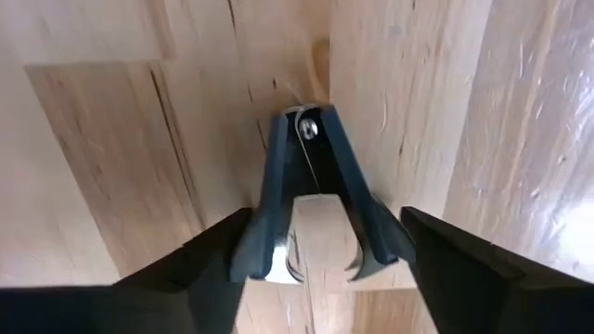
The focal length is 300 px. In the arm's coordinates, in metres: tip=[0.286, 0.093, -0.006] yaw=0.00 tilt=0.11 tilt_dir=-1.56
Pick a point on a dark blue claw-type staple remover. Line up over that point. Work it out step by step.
Dark blue claw-type staple remover: at (303, 169)
Where the gripper would land: (329, 217)
Offset right in the picture: about -0.010 m
Offset up in the picture: about 0.027 m
Picture right, in the arm's axes = (cos(yaw), sin(yaw)) = (cos(0.00), sin(0.00)) = (1.000, 0.000)
Picture up, in the arm's axes = (-sin(yaw), cos(yaw)) = (0.000, 1.000)
Move = offset right * picture right + offset up * picture up = -0.010 * (1.000, 0.000) + 0.027 * (0.000, 1.000) = (-0.010, 0.027) m
Goal = tip + move = (0.286, 0.093) + (-0.010, 0.027) = (0.276, 0.120) m
Distance to move = sqrt((-0.010)^2 + 0.027^2) = 0.029 m
Lined up to begin with (within 0.02 m)? 0.029 >= 0.02, so no
